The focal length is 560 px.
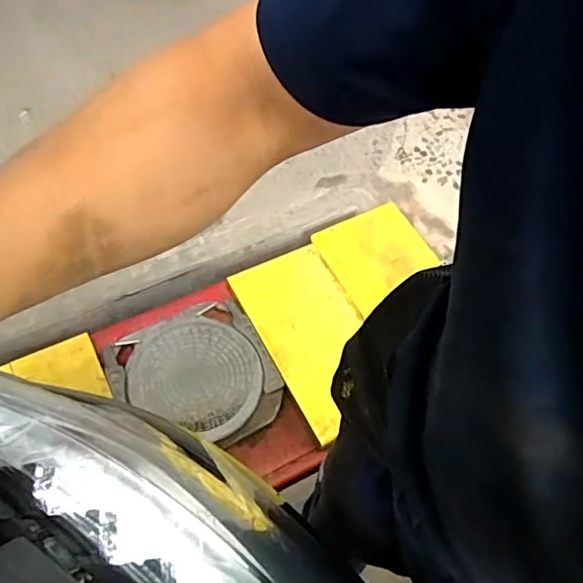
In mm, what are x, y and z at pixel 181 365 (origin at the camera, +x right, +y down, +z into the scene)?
(-283, 189, 1429)

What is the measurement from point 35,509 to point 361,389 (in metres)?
0.253

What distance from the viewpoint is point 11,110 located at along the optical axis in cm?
185.5

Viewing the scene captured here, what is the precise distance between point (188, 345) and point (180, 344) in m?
0.021

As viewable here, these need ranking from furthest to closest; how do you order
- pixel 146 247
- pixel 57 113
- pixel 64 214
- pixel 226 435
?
pixel 57 113 > pixel 226 435 > pixel 146 247 > pixel 64 214

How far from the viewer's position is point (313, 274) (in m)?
1.578

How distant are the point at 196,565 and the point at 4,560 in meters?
0.115

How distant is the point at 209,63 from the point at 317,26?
0.062m

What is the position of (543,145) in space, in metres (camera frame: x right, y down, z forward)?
(0.098, -0.057, 0.218)

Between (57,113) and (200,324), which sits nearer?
(200,324)

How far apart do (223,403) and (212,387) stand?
0.052 meters

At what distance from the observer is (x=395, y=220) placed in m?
1.731

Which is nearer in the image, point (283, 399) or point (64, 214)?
point (64, 214)

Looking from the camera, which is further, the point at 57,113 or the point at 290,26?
the point at 57,113

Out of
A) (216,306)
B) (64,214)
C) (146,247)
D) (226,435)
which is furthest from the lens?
(216,306)

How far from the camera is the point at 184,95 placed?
0.294m

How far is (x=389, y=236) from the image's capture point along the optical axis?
1727 mm

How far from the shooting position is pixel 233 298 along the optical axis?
151.9 cm

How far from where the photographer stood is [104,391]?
1409 mm

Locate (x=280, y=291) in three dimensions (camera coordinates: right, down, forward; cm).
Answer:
(-2.9, 0.1, 153.2)

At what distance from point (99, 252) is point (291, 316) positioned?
121.1cm

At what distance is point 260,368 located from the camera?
1.448 meters

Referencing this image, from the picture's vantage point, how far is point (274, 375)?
143.4cm
